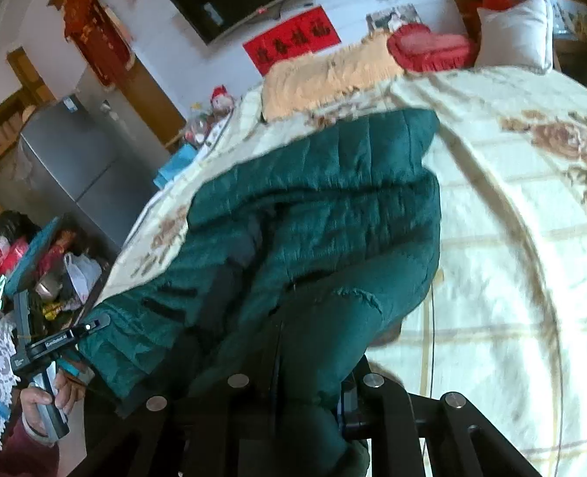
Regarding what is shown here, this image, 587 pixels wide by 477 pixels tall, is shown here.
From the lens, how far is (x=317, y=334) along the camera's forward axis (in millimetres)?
107

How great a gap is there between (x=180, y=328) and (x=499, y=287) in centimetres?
33.6

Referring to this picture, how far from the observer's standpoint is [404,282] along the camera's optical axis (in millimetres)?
146

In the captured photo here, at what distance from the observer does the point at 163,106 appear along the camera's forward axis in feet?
5.10

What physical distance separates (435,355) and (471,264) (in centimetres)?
9.0

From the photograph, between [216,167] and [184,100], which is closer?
[216,167]

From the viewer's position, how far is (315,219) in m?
0.33

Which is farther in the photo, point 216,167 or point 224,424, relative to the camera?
point 216,167

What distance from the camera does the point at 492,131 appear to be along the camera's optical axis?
1.016ft

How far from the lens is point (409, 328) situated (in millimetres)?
196

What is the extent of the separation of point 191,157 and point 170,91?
67.9 cm

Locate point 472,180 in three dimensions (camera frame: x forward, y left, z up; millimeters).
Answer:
(268, -214, 75)

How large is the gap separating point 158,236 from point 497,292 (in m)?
0.79

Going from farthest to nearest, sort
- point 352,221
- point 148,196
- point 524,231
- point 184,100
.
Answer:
point 148,196 → point 184,100 → point 352,221 → point 524,231

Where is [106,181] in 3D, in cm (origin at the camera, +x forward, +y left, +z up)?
(152.7, 130.4, 42.8)

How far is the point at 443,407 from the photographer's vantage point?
6.0 centimetres

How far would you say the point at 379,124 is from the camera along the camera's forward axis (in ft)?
1.10

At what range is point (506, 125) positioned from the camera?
1.000 feet

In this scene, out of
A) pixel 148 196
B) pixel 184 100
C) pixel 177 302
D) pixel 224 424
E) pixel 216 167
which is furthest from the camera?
pixel 148 196

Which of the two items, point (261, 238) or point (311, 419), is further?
point (261, 238)

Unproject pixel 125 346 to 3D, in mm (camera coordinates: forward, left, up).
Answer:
(272, 215, -131)

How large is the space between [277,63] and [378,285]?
1410mm

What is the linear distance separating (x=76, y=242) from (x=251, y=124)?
1416mm
